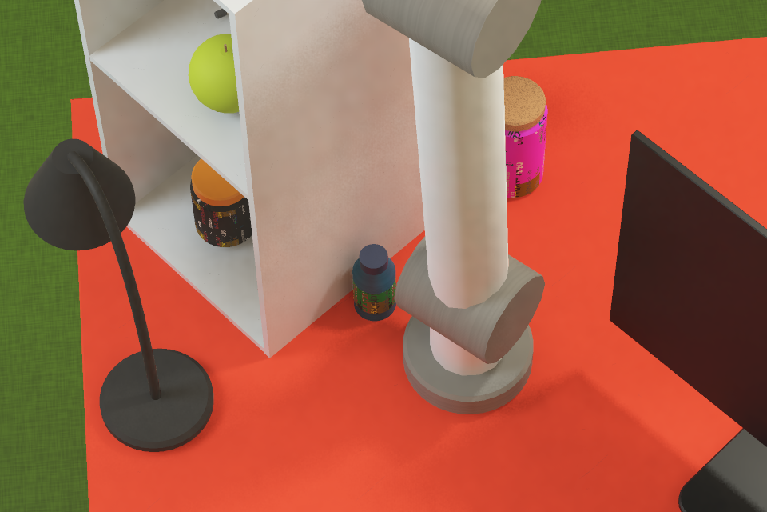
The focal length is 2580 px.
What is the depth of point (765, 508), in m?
2.604
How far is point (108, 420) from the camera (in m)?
2.661
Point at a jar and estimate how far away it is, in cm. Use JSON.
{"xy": [218, 208], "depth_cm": 271.5}
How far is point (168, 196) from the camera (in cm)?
281.7
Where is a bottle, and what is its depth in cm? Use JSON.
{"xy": [374, 283], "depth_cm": 268.1}
